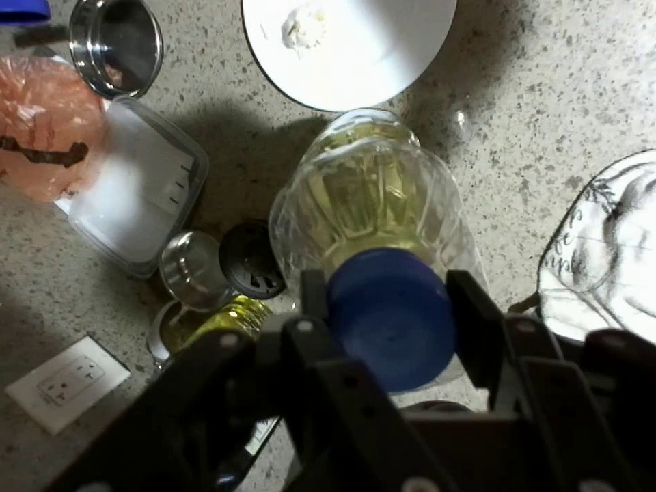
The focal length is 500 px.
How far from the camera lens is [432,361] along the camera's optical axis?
0.515 feet

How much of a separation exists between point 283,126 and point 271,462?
1.300 feet

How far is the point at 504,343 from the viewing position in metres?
0.123

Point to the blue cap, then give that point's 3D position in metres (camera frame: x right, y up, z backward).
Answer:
(391,335), at (0.019, -0.027, -0.156)

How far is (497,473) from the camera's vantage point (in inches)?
3.34

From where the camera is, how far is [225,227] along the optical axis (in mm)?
642

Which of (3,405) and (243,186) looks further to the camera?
(243,186)

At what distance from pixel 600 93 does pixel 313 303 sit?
456 mm

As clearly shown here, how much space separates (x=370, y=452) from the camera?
7.7cm

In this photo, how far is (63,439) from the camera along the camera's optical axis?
1.538 feet

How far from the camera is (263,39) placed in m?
0.544

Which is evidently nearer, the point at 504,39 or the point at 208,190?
the point at 504,39

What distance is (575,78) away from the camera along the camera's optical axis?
1.595ft

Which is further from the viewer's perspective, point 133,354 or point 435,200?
point 133,354

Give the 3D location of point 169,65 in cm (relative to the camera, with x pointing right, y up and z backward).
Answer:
(-19.3, 22.1, -60.0)

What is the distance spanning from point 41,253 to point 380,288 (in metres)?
0.612

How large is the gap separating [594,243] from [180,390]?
1.634 feet

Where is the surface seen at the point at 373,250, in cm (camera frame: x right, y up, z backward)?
(1.5, -0.1, -16.9)
